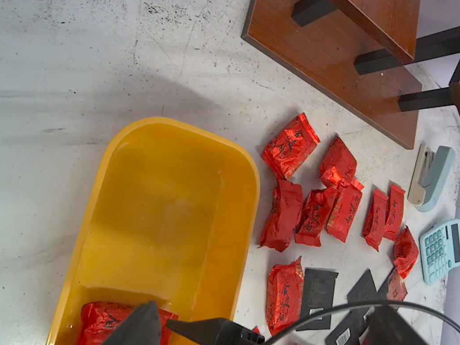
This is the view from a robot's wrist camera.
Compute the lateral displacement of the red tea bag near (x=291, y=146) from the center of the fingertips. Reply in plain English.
That's 3 cm right.
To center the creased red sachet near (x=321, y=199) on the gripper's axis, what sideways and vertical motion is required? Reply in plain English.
Shift 8 cm right and 18 cm down.
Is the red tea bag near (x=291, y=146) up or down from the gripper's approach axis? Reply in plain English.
Move the gripper down.
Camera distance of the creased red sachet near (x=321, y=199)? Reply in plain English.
I'd say 47 cm.
